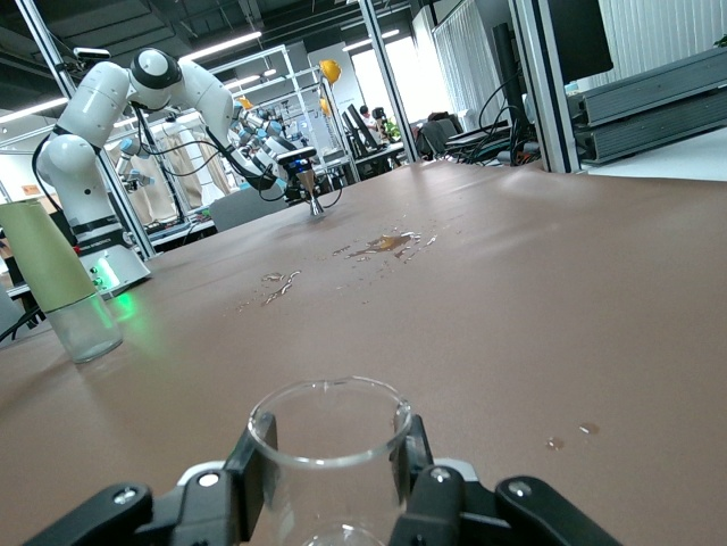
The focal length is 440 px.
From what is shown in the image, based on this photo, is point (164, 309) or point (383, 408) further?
point (164, 309)

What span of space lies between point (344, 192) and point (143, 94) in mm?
717

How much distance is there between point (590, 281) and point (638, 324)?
0.264 ft

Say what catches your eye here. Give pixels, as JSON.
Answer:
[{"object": "glass cup", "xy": [331, 423]}]

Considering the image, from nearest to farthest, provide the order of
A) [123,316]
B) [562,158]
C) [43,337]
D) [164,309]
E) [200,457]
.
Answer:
[200,457]
[562,158]
[164,309]
[123,316]
[43,337]

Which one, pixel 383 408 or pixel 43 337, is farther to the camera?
pixel 43 337

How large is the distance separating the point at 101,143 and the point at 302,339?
3.243ft

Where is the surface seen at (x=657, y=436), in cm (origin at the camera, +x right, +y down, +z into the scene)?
(12.9, 7.2, 19.3)

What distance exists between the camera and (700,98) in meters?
0.721

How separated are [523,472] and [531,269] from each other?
25.0 centimetres

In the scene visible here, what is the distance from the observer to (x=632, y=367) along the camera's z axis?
24.0 cm

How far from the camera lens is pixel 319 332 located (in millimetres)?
442

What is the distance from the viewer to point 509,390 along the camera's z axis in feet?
0.844

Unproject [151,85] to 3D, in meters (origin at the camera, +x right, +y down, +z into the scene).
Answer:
(-0.547, -0.481, 1.111)

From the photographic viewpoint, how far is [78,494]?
12.00 inches

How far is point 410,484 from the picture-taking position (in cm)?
12.4

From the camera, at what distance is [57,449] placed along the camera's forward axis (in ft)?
1.252

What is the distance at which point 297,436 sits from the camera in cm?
15.7
